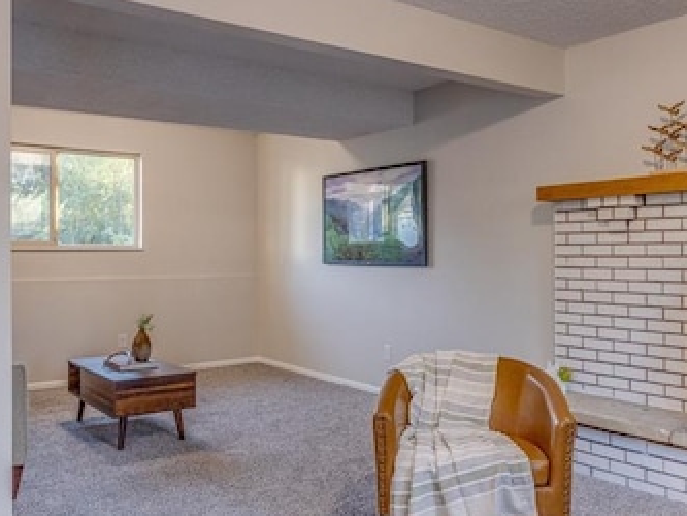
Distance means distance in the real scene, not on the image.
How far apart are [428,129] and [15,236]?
12.0ft

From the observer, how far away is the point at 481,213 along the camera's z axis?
4675 millimetres

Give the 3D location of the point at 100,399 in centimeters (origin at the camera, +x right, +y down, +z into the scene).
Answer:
(-147, 86, 416)

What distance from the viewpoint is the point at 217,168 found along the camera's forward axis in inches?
279

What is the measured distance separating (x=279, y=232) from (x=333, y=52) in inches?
153

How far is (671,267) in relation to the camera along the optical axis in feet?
11.3

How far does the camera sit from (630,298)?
11.9 feet

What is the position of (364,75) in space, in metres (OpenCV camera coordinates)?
(0.15, -1.26, 4.80)

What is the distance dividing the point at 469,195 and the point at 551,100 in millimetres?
881

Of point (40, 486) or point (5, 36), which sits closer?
point (5, 36)

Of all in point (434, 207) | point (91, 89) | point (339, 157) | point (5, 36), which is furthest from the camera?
point (339, 157)

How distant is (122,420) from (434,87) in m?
3.14

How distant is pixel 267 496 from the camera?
322 cm

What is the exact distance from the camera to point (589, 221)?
3815mm

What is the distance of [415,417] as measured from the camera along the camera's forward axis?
285 centimetres

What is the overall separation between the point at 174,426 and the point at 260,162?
3.47m

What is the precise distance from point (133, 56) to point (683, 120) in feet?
9.86

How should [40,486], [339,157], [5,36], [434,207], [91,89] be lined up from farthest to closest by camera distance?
[339,157], [434,207], [91,89], [40,486], [5,36]

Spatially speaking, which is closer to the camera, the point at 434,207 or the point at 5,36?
the point at 5,36

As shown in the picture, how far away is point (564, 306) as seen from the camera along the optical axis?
395 cm

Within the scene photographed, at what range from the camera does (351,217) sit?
5.91 m

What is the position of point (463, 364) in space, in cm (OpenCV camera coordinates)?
(52, 47, 295)

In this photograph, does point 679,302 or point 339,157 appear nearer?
point 679,302
